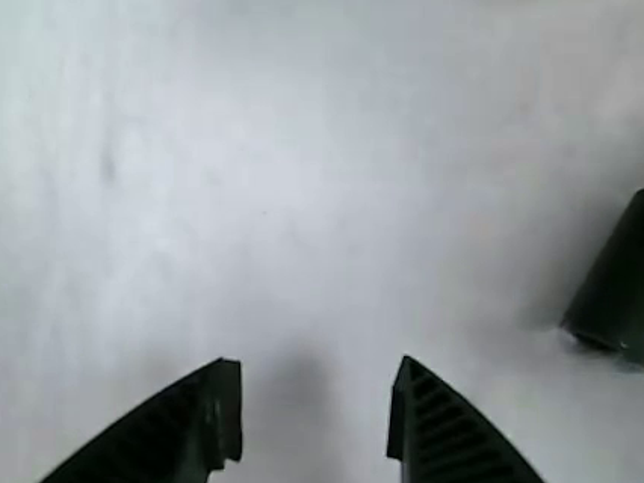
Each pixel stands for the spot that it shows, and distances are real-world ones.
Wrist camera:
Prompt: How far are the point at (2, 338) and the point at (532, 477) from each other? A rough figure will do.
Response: 14 cm

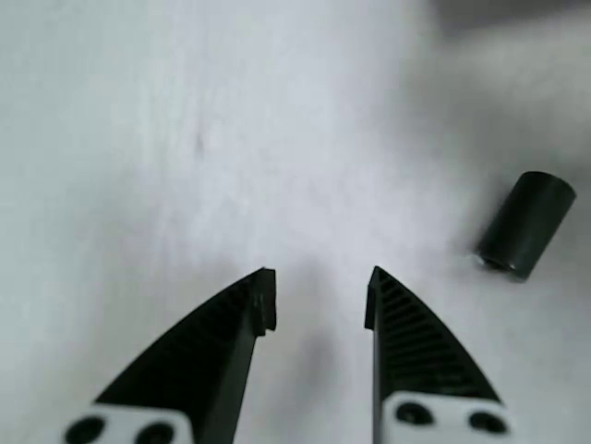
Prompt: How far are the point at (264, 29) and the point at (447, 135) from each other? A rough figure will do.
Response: 10 cm

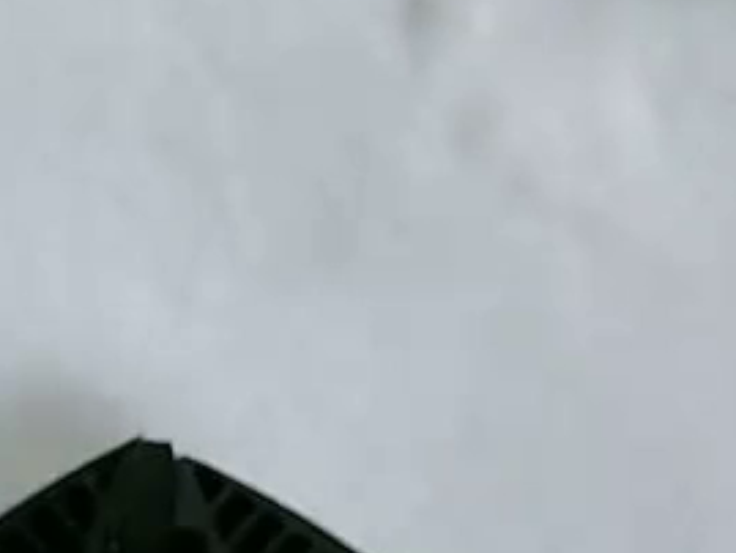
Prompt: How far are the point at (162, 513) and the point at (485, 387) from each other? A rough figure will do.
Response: 4 cm

